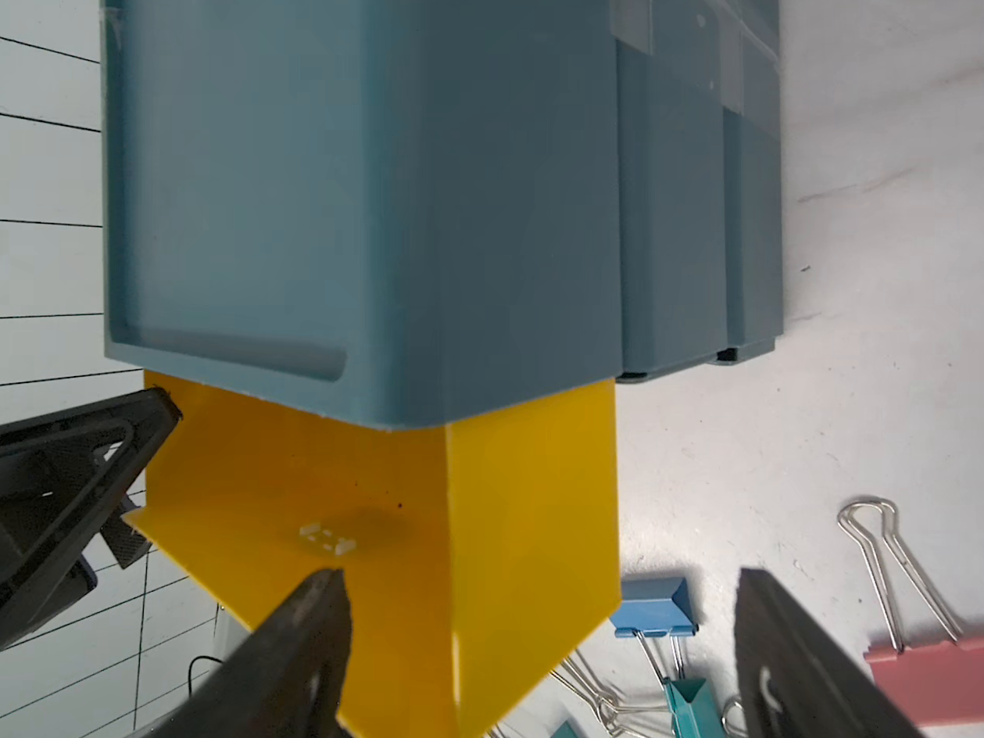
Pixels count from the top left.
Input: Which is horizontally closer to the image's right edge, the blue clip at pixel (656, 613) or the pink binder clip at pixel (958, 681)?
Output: The pink binder clip
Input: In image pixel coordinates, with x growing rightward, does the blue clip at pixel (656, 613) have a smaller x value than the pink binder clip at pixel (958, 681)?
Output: Yes
